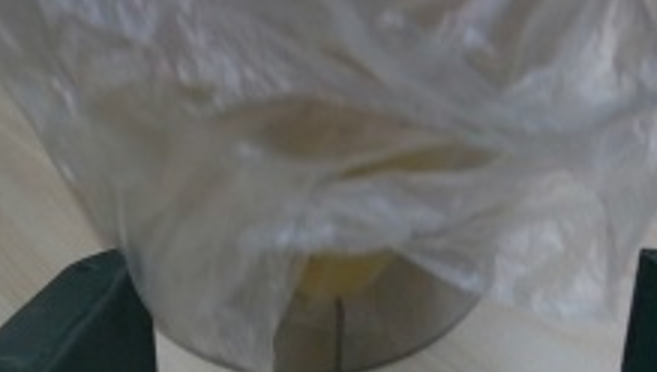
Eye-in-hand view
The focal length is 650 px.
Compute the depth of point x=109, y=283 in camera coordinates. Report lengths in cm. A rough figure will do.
8

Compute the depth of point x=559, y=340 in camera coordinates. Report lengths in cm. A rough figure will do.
20

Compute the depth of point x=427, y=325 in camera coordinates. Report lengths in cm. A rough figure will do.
19

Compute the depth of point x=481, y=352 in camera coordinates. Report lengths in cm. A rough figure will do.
20

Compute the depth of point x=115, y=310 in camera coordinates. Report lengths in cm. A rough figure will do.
8

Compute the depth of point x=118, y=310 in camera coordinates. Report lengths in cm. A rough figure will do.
8

